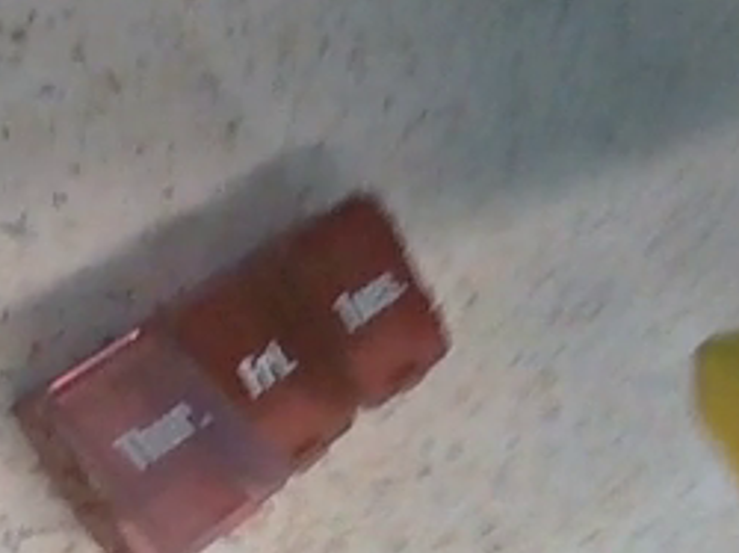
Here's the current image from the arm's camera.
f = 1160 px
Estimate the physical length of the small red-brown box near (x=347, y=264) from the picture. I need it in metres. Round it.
0.04
